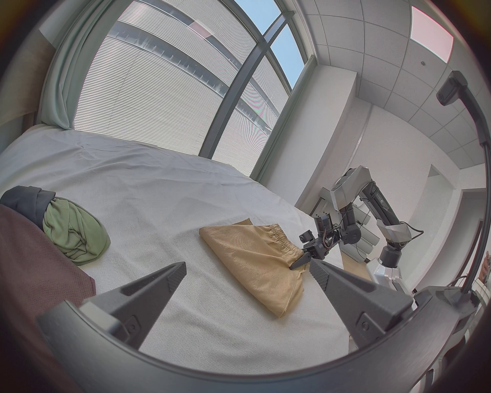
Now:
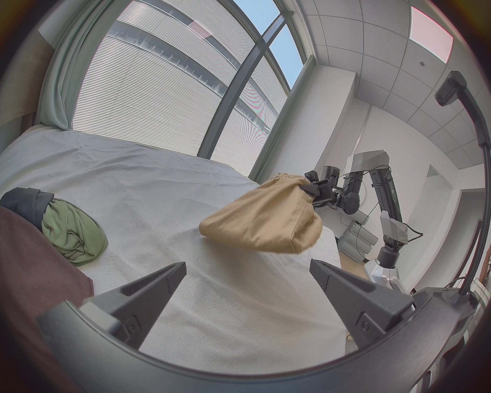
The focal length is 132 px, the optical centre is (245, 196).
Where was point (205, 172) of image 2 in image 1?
[208, 172]
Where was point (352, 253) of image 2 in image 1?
[353, 253]
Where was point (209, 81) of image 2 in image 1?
[210, 81]
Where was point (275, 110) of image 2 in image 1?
[276, 110]
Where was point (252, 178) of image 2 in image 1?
[254, 178]
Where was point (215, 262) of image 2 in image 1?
[219, 261]
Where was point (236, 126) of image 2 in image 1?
[237, 126]
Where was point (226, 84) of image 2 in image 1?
[227, 85]
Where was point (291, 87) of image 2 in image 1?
[293, 87]
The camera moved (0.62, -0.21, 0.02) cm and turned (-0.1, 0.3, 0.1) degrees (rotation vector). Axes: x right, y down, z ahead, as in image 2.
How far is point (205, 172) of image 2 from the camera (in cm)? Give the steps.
In image 1: (208, 172)
Lens distortion: small
With the camera's turn undone = (208, 172) rotated by (0.1, -0.3, -0.1) degrees = (207, 172)
Shift in x = 207 - 205 = 2 px, too small to triangulate
Depth by eye ≈ 87.5 cm
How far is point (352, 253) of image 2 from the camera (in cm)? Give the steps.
In image 1: (353, 253)
Lens distortion: too large to triangulate
Depth by eye ≈ 178.6 cm
